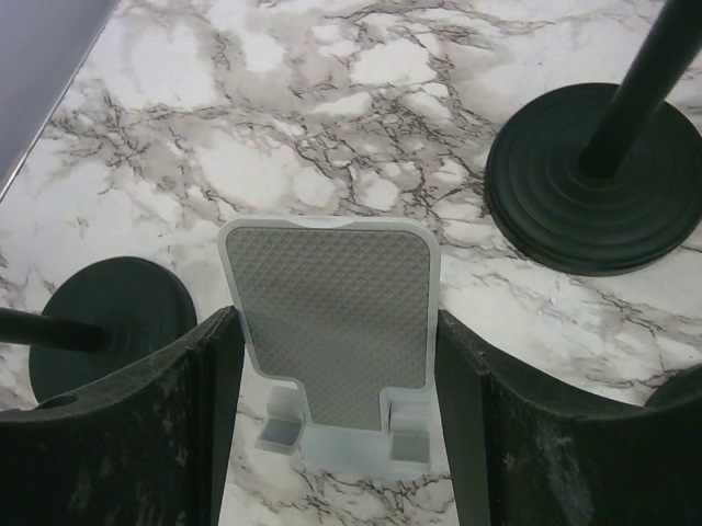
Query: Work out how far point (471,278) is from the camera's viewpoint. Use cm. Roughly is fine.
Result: The depth is 24 centimeters.
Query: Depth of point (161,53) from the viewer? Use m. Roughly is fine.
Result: 0.35 meters.
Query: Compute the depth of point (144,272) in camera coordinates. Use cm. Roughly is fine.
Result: Its depth is about 27 centimeters.
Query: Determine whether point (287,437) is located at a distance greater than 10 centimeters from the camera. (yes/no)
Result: yes
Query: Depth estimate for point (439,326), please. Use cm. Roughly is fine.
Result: Roughly 13 centimeters from the viewpoint.
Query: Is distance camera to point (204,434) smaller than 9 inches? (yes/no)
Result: yes
